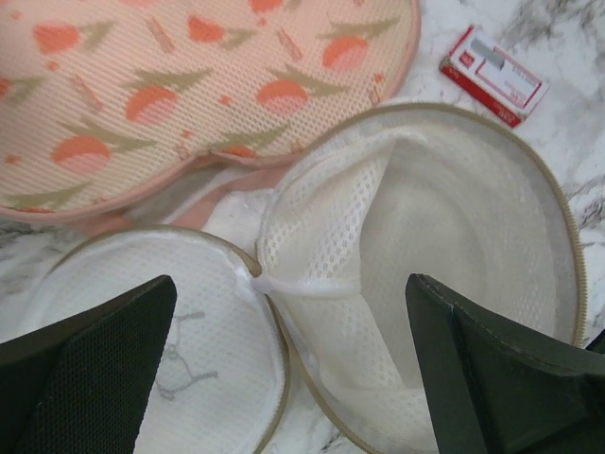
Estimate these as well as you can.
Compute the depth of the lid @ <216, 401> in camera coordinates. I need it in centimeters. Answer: Roughly 25.3 cm from the viewpoint.
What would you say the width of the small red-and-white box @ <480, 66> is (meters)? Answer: I'd say 0.037 m.
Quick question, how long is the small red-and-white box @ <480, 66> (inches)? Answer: around 2.8 in
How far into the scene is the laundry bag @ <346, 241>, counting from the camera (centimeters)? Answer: Looks like 19.9 cm.
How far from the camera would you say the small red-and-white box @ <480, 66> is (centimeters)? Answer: Roughly 28.7 cm.
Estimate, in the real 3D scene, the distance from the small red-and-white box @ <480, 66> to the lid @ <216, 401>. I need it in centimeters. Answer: It's about 28.6 cm.
